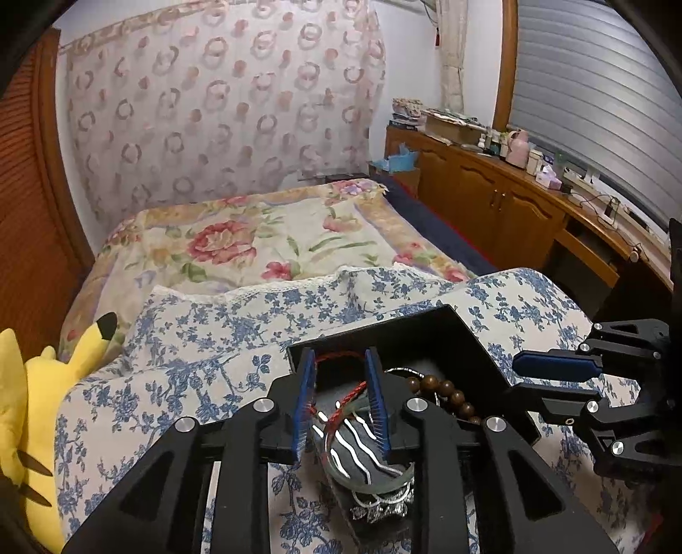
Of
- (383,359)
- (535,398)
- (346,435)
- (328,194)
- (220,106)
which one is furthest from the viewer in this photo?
(220,106)

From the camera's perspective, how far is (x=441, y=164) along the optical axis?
57.78 inches

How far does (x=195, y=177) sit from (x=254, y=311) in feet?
4.765

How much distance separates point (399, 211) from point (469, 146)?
0.799m

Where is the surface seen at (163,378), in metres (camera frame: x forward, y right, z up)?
(0.185, -0.158, -0.079)

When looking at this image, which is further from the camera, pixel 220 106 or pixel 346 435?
pixel 220 106

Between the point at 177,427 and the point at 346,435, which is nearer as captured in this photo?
the point at 177,427

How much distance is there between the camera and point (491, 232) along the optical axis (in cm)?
128.5

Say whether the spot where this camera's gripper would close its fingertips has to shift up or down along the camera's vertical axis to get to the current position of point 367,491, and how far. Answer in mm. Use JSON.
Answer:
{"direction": "down", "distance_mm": 88}

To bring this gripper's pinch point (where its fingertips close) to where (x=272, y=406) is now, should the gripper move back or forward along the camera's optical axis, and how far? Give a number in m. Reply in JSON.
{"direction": "back", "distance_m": 0.054}

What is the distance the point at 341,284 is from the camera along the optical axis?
669 millimetres

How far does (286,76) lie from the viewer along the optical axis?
1.280 meters

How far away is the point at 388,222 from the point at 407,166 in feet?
2.984

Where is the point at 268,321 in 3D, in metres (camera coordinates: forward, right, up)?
(0.569, -0.161, -0.072)

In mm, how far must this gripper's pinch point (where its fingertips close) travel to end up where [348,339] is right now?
43

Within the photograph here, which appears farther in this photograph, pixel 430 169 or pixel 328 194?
pixel 430 169

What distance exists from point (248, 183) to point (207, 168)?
325 millimetres

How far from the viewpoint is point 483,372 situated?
161mm

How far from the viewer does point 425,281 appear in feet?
2.166

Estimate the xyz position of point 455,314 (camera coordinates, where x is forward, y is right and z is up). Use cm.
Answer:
(18.5, 8.7, -1.9)

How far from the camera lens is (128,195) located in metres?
1.289

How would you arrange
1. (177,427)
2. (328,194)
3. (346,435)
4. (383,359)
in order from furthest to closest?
(328,194), (383,359), (346,435), (177,427)

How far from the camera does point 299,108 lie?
1.472m

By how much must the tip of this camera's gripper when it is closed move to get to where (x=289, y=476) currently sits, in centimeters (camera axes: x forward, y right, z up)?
(1.2, -3.5, -9.2)

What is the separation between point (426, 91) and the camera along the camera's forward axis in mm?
1675

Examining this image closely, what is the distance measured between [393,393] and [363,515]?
0.109 m

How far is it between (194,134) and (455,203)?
1.739 metres
